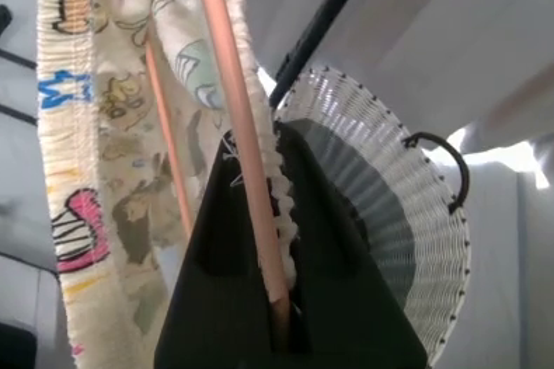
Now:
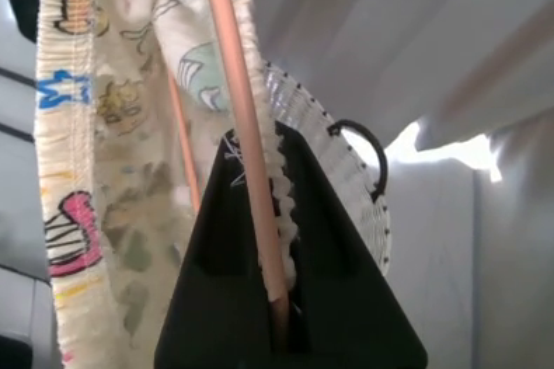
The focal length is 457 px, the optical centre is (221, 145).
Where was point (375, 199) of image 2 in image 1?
[452, 211]
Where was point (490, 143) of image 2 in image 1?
[534, 149]
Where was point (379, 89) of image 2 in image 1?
[434, 96]
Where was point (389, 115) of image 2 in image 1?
[440, 122]
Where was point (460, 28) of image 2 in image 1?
[527, 40]
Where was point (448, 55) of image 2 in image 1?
[510, 65]
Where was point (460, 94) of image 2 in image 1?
[514, 102]
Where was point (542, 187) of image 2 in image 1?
out of view
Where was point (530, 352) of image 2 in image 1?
out of view
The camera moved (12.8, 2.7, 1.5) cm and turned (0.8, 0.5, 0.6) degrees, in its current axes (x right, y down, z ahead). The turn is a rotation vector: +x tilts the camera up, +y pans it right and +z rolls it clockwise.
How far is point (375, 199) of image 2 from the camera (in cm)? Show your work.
Same point in image 1: (452, 211)
Lens distortion: small
Without the rotation = (452, 211) rotated by (-0.8, -0.5, -0.6) degrees = (448, 215)
Parallax in x = 448 - 375 = 73 px
Pixels from centre = 448 - 221 = 227 px
Depth = (focal length * move right - pixels from centre * move ahead) / parallax = (457 * 12.8 - 227 * 1.5) / 73 = (5849.6 - 340.5) / 73 = 5509.1 / 73 = 75.5 cm
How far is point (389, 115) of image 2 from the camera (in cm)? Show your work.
Same point in image 1: (440, 122)
Lens distortion: small
Without the rotation = (440, 122) rotated by (-0.8, -0.5, -0.6) degrees = (435, 126)
Parallax in x = 435 - 389 = 46 px
Pixels from centre = 435 - 221 = 214 px
Depth = (focal length * move right - pixels from centre * move ahead) / parallax = (457 * 12.8 - 214 * 1.5) / 46 = (5849.6 - 321) / 46 = 5528.6 / 46 = 120.2 cm
